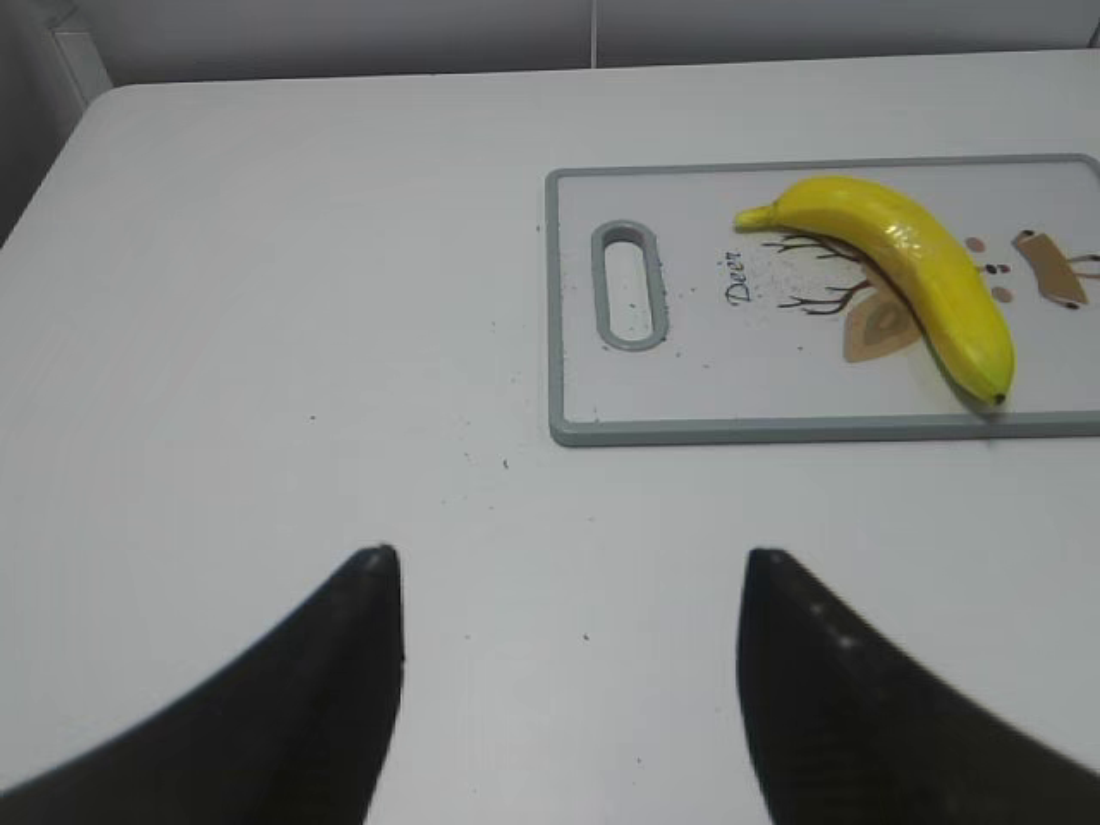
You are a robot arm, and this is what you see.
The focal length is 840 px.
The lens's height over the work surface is 0.340 m.
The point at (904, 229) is 0.036 m above the work surface.
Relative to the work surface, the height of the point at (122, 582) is 0.000 m.
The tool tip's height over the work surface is 0.228 m.
